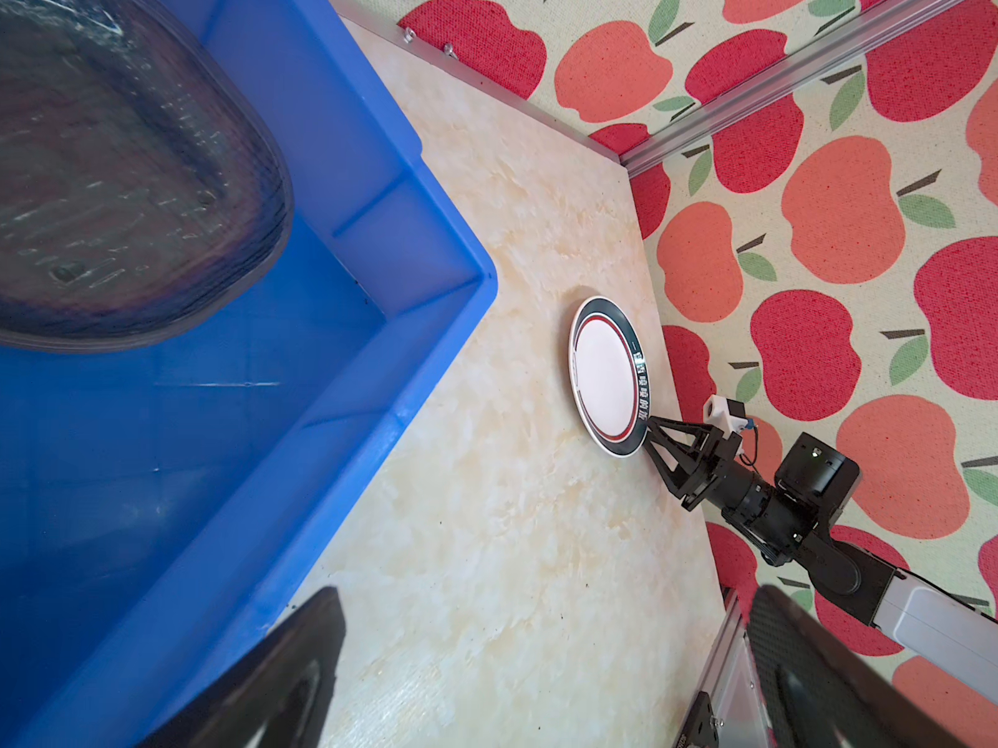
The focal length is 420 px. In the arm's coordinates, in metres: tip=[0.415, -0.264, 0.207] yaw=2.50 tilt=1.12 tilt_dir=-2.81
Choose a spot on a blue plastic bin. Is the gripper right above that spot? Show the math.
Blue plastic bin: pixel (185, 460)
Going straight down, the gripper lands at: (253, 572)
Gap right in the picture ~ -0.039 m
Gap up in the picture ~ 0.047 m
Picture right, in the arm's axes = (cos(yaw), sin(yaw)) = (cos(2.50), sin(2.50)) = (-0.801, 0.598)
Picture up, in the arm's axes = (-sin(yaw), cos(yaw)) = (-0.598, -0.801)
Move = gap right * picture right + gap up * picture up = -0.039 * (-0.801, 0.598) + 0.047 * (-0.598, -0.801) = (0.003, -0.061) m
Goal = tip + move = (0.415, -0.264) + (0.003, -0.061) = (0.418, -0.325) m
Distance to move = sqrt(0.003**2 + (-0.061)**2) = 0.061 m
Lined up (within 0.02 m)? 0.061 >= 0.02, so no
